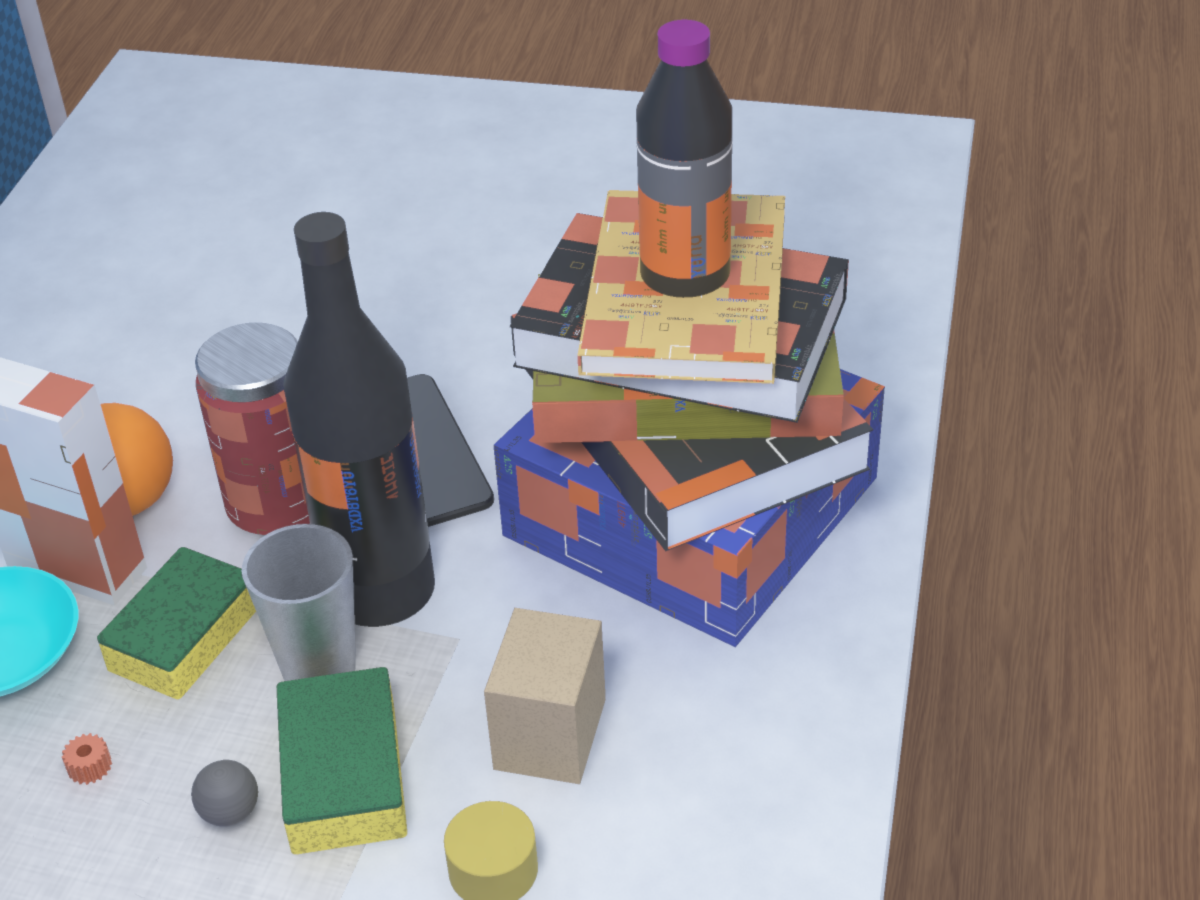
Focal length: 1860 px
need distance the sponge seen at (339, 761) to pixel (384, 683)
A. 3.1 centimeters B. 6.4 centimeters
B

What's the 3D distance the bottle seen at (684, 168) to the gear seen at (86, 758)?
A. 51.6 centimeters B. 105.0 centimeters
A

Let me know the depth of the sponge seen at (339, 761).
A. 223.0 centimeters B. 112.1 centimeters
B

